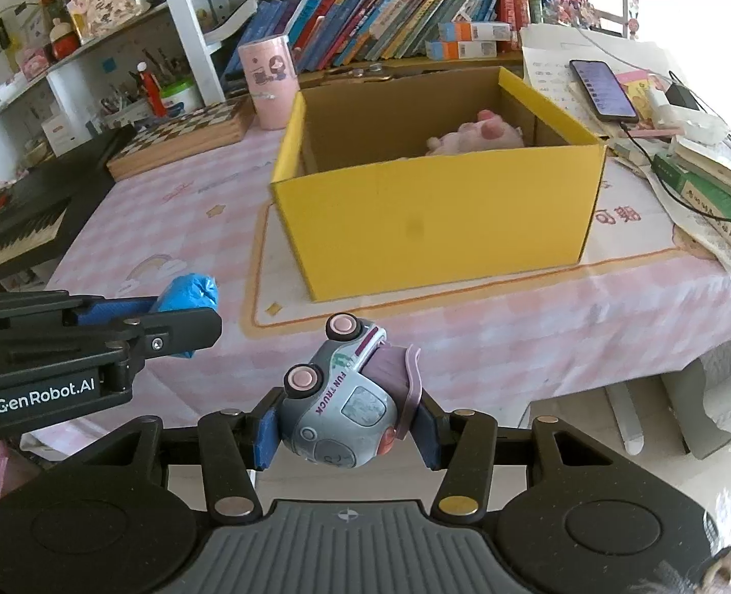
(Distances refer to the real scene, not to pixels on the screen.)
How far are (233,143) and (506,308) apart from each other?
538mm

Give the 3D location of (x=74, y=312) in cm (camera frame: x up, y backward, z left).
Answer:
(-0.6, -13.6, 13.1)

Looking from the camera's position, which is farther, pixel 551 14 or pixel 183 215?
pixel 551 14

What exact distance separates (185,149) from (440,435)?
2.224 feet

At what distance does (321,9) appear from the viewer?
62.4 cm

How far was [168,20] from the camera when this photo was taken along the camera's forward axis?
72.1 centimetres

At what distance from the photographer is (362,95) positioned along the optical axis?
0.38 meters

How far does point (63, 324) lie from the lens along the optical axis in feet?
0.45

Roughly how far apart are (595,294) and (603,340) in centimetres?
6.6

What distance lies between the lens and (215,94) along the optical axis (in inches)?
26.11

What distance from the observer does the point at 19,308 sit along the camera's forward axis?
0.380 ft

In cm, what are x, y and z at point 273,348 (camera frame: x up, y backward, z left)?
(-4.1, -29.8, 7.3)

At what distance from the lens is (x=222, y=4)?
2.330 feet

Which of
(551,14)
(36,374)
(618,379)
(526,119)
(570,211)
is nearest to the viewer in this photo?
(36,374)

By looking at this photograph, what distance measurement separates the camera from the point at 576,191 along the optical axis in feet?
0.81

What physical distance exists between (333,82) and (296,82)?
6.8 centimetres

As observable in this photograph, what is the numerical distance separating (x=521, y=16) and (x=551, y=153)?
70.2 centimetres

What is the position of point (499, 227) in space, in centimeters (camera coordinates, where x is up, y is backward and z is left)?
(5.2, -27.0, -10.0)

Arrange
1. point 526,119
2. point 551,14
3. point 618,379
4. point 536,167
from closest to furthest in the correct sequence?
point 536,167
point 526,119
point 618,379
point 551,14

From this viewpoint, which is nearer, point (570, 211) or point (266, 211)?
point (570, 211)

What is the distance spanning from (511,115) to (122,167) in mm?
673

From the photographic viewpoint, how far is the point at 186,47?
1.877 feet

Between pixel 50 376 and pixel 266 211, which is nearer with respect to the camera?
pixel 50 376
